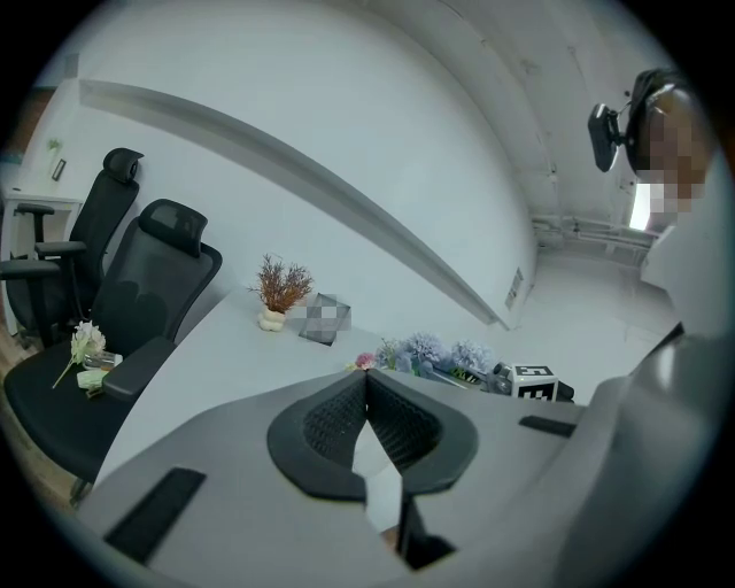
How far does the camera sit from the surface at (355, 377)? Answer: Roughly 4 inches.
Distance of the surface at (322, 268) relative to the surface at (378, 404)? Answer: Approximately 37 inches.
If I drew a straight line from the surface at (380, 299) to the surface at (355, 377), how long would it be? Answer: Straight line: 44 inches.
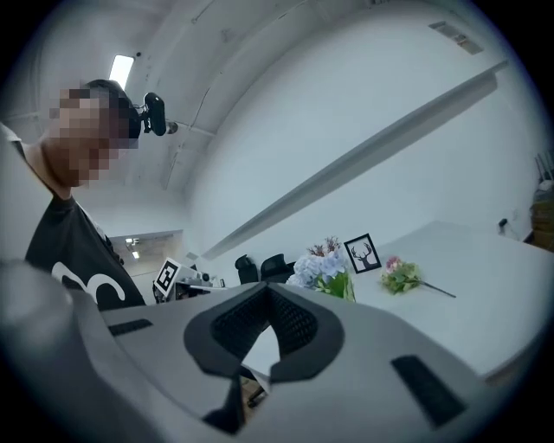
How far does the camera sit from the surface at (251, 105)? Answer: Roughly 50 inches.
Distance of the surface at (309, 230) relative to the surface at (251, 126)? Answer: Approximately 51 inches.
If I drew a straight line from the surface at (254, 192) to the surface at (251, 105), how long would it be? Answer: Straight line: 44 inches.
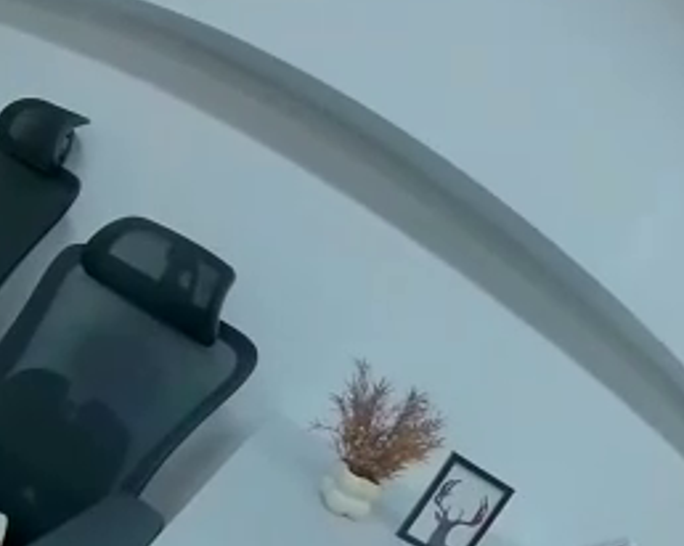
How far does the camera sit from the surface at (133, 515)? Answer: Roughly 15 inches.
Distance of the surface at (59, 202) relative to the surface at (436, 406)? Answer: Approximately 42 inches.
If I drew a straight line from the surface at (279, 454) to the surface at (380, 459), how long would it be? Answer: Straight line: 9 inches.
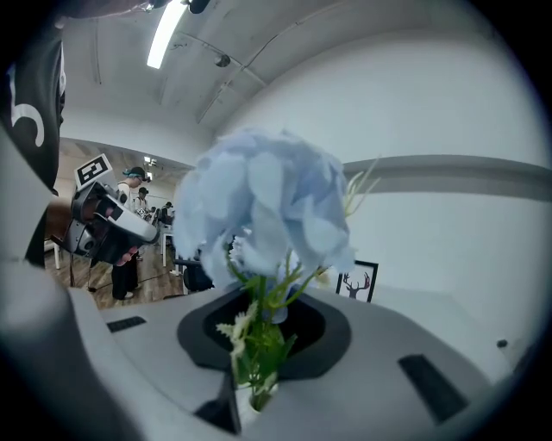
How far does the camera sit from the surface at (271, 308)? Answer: Roughly 3 inches.
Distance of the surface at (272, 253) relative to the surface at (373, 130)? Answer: Approximately 37 inches.
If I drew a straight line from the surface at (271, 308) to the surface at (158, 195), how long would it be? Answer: Straight line: 199 inches.
